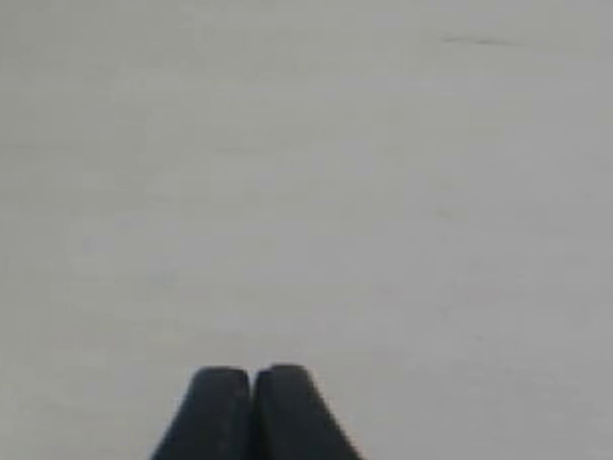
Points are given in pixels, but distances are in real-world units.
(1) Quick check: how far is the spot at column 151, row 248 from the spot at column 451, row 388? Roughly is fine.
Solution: roughly 14cm
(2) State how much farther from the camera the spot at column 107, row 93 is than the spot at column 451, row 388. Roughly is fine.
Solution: Looks like 10cm.
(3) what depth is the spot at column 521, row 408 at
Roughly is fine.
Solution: Roughly 38cm from the viewpoint.
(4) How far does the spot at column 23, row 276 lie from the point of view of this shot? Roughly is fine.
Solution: Around 44cm.
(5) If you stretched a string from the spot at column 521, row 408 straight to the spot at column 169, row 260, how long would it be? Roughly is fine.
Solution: Just about 16cm.
